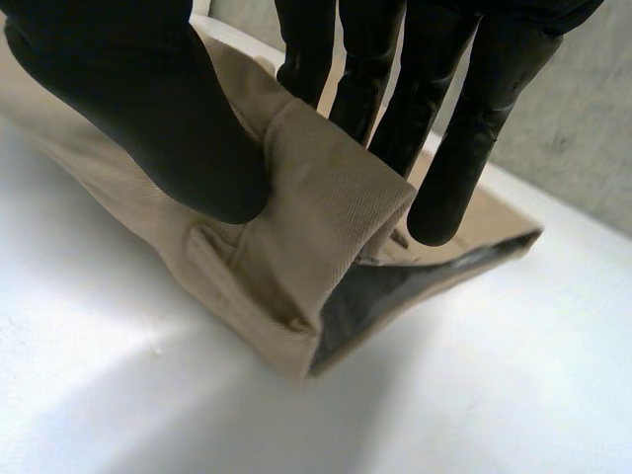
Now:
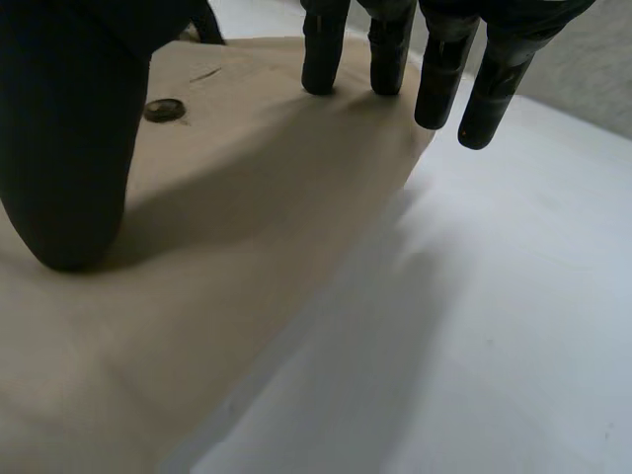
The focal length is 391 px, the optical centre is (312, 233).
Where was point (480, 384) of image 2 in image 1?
[380, 364]
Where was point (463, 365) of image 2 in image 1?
[368, 349]
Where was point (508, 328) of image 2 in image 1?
[411, 325]
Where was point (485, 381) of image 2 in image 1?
[384, 362]
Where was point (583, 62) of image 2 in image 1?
[510, 124]
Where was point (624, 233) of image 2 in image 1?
[525, 264]
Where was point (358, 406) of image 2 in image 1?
[273, 371]
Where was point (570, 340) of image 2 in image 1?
[462, 338]
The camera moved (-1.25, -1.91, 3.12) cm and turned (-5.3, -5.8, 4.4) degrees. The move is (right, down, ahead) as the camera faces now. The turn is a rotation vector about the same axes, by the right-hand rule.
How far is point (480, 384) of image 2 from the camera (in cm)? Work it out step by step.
Same point in image 1: (380, 364)
Lens distortion: small
With the camera's turn undone = (380, 364) rotated by (5.3, 5.8, -4.4) degrees = (428, 320)
Parallax in y = 320 - 384 = -64 px
Pixels from centre = 320 - 233 = 87 px
Depth = (focal length * move down - pixels from centre * move ahead) / parallax = (391 * (-1.91) - 87 * 3.12) / (-64) = (-746.81 - 271.44) / (-64) = -1018.25 / (-64) = 15.9 cm
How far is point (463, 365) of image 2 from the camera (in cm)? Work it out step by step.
Same point in image 1: (368, 349)
Lens distortion: small
With the camera's turn undone = (368, 349) rotated by (5.3, 5.8, -4.4) degrees = (415, 306)
Parallax in y = 306 - 365 = -59 px
Pixels from centre = 306 - 233 = 73 px
Depth = (focal length * move down - pixels from centre * move ahead) / parallax = (391 * (-1.91) - 73 * 3.12) / (-59) = (-746.81 - 227.76) / (-59) = -974.57 / (-59) = 16.5 cm
